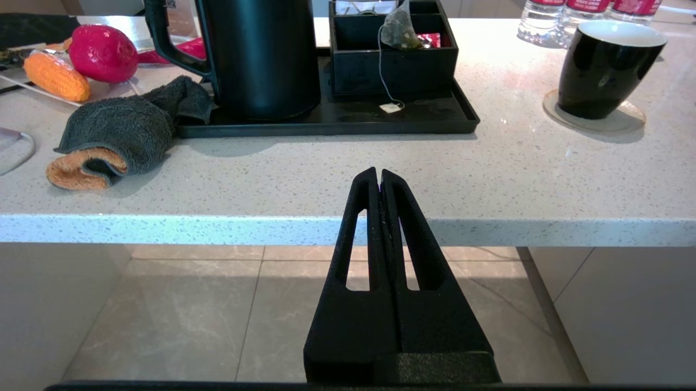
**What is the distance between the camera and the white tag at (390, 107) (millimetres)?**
460 millimetres

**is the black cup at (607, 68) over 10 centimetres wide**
no

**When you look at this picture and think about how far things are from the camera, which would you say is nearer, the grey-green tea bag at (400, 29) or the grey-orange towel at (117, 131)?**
the grey-orange towel

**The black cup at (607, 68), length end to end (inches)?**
4.9 inches

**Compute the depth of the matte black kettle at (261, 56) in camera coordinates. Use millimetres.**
385 millimetres

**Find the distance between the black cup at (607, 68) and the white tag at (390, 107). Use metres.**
0.255 metres

